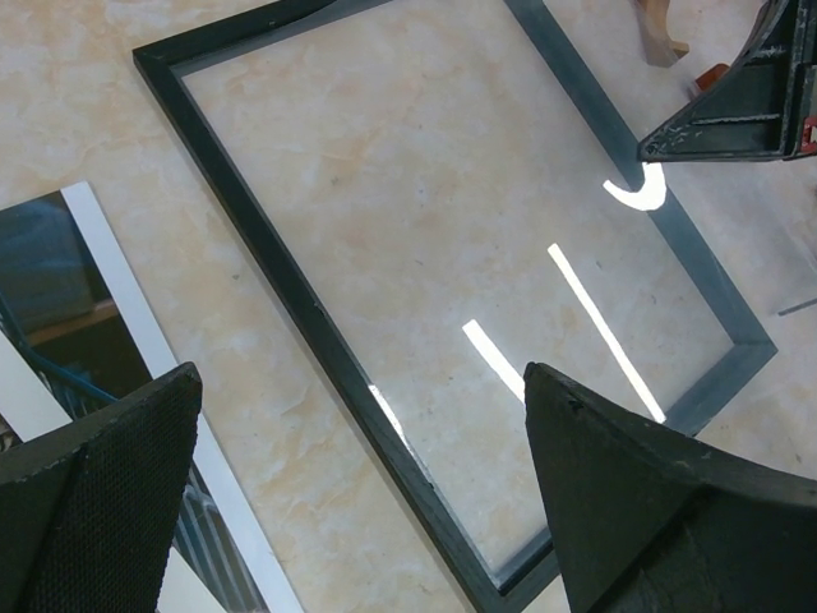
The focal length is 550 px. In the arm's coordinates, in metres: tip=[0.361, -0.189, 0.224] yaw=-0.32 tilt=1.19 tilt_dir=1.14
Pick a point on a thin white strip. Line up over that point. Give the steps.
Thin white strip: at (554, 249)
Where the gripper would land: (270, 436)
Offset right in the picture ≈ 0.213 m
Offset up in the picture ≈ 0.149 m
Picture right, in the arm's axes = (cos(yaw), sin(yaw)) = (cos(-0.32), sin(-0.32)) = (0.949, -0.315)
Picture up, in the arm's axes = (-sin(yaw), cos(yaw)) = (0.315, 0.949)
Move = offset right * picture right + offset up * picture up = 0.213 * (0.949, -0.315) + 0.149 * (0.315, 0.949) = (0.249, 0.074) m
Goal = tip + move = (0.361, -0.189) + (0.249, 0.074) = (0.610, -0.115) m
Length of the move = sqrt(0.249^2 + 0.074^2) = 0.260 m
Lined up already (within 0.02 m)? 0.260 >= 0.02, so no
